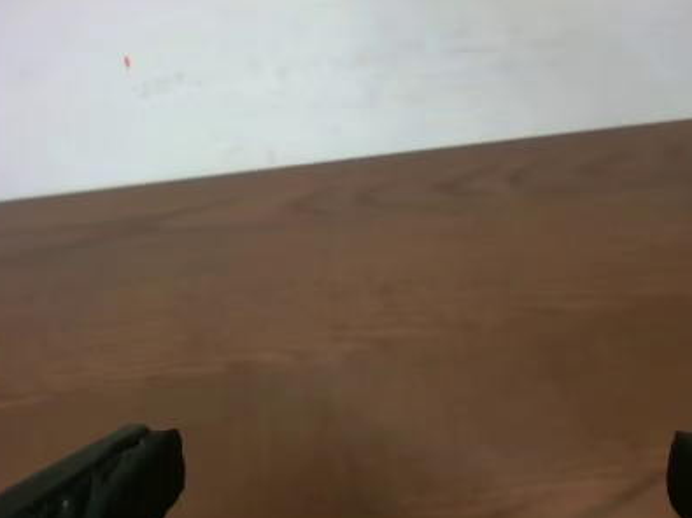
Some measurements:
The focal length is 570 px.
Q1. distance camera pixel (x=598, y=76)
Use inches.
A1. It's about 30.5 in away.

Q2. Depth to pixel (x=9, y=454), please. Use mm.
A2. 518 mm, roughly.

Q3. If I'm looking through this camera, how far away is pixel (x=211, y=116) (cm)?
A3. 77.4 cm or so.

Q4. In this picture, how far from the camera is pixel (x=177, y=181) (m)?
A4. It's about 0.830 m away.

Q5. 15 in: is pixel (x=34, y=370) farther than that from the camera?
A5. Yes.

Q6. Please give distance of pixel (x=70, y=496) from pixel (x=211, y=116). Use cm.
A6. My estimate is 74.0 cm.

